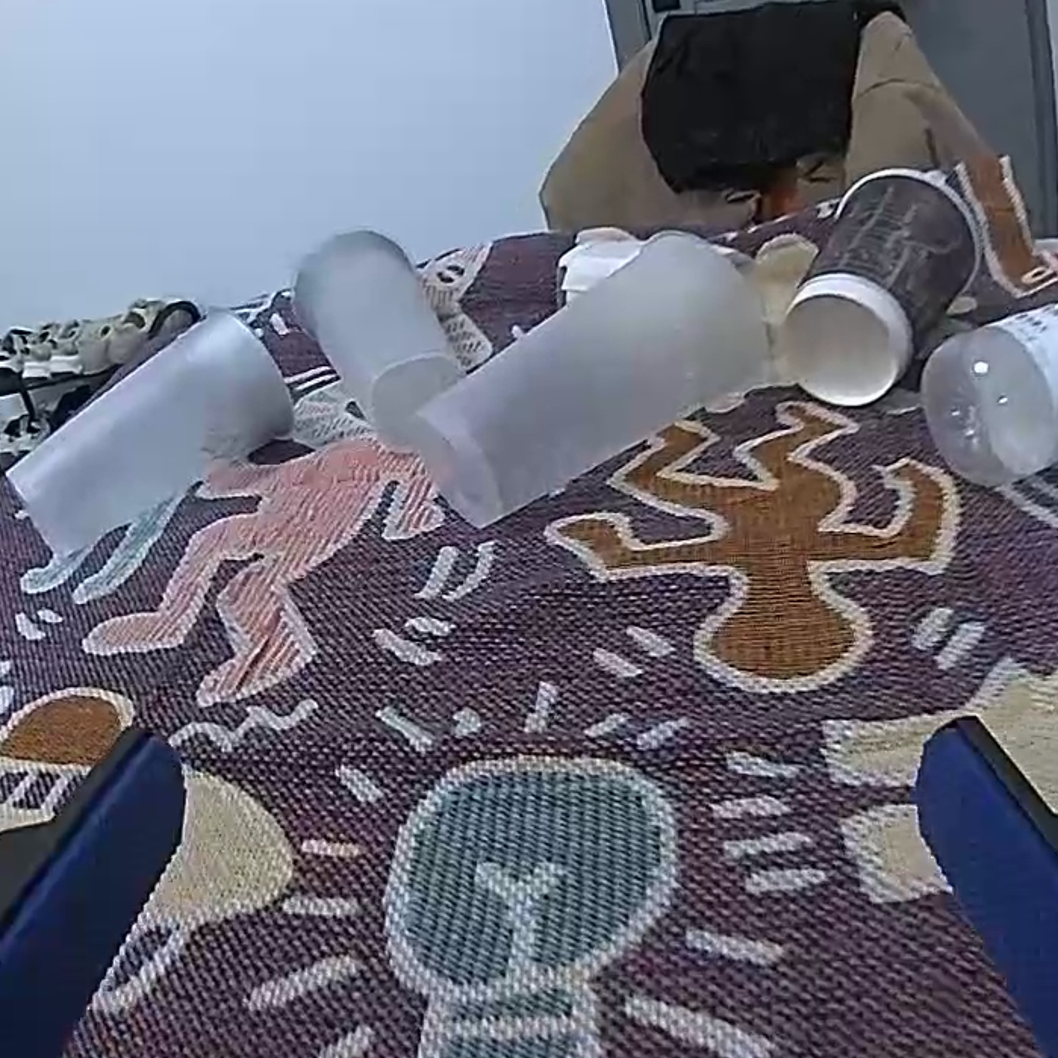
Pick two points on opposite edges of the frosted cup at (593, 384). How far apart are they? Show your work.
Actual span ≈ 6.8 cm
Edge pixels: (556, 312), (627, 447)
Span in the image = sqrt((627 - 556)^2 + (447 - 312)^2) = 153 px
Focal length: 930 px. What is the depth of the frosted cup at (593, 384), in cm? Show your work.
Depth = focal length * actual span / span in the image = 930 * 6.8 / 153 = 41.3 cm
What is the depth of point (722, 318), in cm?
41.3
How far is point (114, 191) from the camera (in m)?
1.903
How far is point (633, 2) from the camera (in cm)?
164.2
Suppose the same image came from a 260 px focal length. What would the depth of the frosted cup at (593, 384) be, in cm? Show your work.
Depth = focal length * actual span / span in the image = 260 * 6.8 / 153 = 11.6 cm
